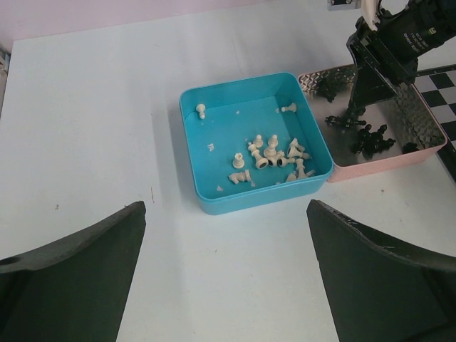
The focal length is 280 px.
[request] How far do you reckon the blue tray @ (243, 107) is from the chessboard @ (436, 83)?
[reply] roughly 33.1cm
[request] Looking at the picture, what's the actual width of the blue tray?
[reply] It's about 19.5cm across.
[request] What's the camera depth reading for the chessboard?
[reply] The chessboard sits about 46.9cm away.
